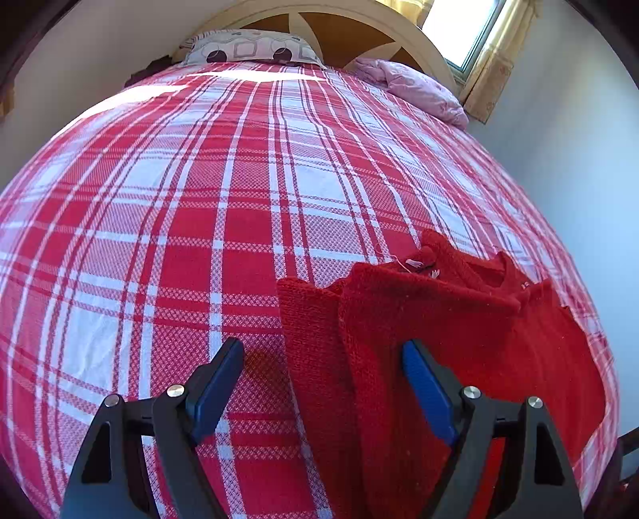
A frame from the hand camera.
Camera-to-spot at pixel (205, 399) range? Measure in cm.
6.8 cm.

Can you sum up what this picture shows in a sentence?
Two black gripper jaws with blue pads reach toward a red knitted garment lying on a bed with a red and white plaid cover, with pillows and a window at the far end.

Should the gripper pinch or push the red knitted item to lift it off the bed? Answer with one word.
Pinch

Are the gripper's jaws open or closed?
Open, with nothing between the tips

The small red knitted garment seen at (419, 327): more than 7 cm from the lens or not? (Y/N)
Y.

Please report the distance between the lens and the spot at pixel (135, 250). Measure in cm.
13.1 cm.

